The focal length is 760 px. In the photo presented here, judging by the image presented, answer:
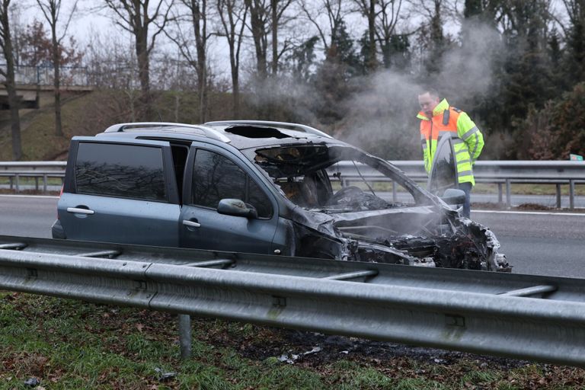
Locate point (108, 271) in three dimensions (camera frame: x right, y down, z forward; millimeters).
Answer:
(-1063, 442, 4395)

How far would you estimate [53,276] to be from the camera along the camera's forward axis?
15.6ft

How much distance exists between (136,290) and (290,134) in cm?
304

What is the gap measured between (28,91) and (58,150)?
753 cm

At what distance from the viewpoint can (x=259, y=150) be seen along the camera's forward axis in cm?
639

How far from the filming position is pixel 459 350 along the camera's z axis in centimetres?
331

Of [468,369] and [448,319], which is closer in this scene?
[448,319]

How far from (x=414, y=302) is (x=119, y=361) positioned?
2.14m

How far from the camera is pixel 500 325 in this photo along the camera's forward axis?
323 cm

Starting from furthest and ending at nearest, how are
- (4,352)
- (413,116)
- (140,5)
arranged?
(140,5), (413,116), (4,352)

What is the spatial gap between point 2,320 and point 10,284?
1.02 metres

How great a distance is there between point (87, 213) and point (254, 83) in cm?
2618

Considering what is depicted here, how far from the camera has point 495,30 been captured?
94.9ft

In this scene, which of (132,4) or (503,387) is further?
(132,4)

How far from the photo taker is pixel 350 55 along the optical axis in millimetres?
33594

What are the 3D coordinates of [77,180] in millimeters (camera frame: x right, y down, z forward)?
(-1948, -128, 6883)

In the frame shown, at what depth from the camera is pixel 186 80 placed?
34.1m

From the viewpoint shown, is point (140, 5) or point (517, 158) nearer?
point (517, 158)

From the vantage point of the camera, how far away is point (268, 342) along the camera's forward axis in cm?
541

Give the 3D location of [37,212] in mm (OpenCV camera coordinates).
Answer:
(-5026, 353, 15000)

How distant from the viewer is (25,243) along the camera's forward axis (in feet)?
18.8

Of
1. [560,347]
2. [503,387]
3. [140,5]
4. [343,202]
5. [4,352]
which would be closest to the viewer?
[560,347]

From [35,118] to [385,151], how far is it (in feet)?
96.3
